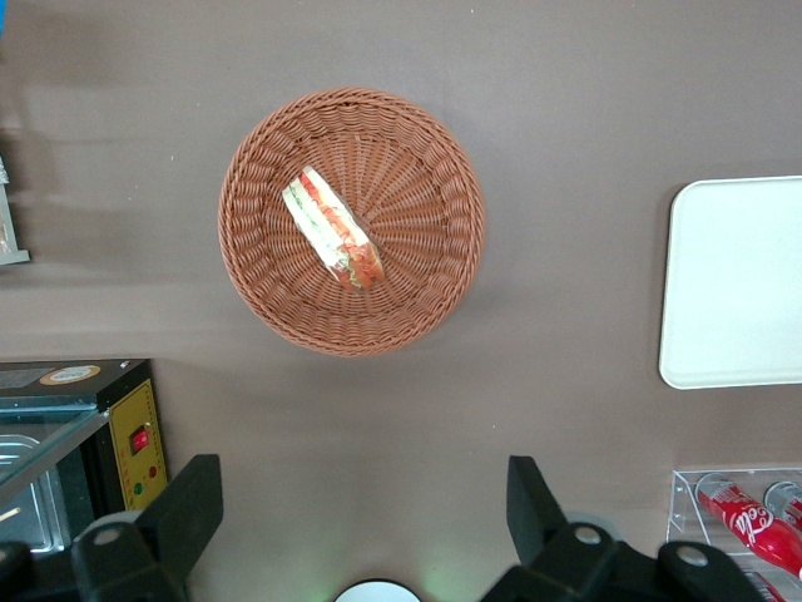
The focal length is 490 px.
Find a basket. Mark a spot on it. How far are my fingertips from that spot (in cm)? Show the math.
Where the fingertips would meet: at (368, 463), depth ~ 16.3 cm
Basket: at (265, 290), depth ~ 56.9 cm
Ahead = object depth - fingertip depth = 56.9 - 16.3 = 40.6 cm
Right of the fingertips ~ -15.1 cm
Down from the fingertips ~ -7.3 cm
Straight-line distance = sqrt(ahead**2 + right**2 + down**2) = sqrt(40.6**2 + (-15.1)**2 + (-7.3)**2) = 43.9 cm
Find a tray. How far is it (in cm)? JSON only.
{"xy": [738, 282], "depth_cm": 60.8}
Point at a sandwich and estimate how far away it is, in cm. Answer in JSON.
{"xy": [333, 227], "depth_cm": 48.2}
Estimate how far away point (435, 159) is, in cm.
54.5
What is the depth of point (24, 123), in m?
0.562
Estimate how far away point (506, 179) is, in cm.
57.9
